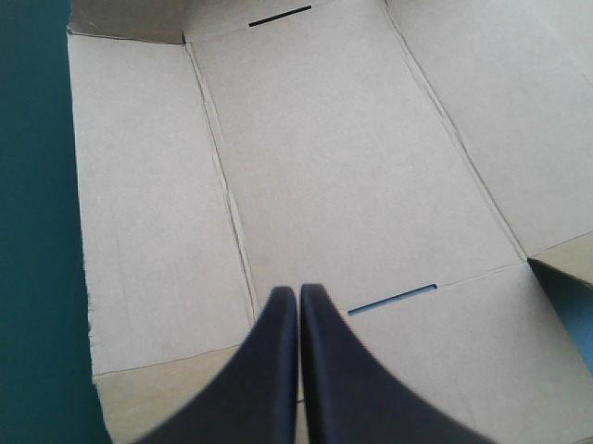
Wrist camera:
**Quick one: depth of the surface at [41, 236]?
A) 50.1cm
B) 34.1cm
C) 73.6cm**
B

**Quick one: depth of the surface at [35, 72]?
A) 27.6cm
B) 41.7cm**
B

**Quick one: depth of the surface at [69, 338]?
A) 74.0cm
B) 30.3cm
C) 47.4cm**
B

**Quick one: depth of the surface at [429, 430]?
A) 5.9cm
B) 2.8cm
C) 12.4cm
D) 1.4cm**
A

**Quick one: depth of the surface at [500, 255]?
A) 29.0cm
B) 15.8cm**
A

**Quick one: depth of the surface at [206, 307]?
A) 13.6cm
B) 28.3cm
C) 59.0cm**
B

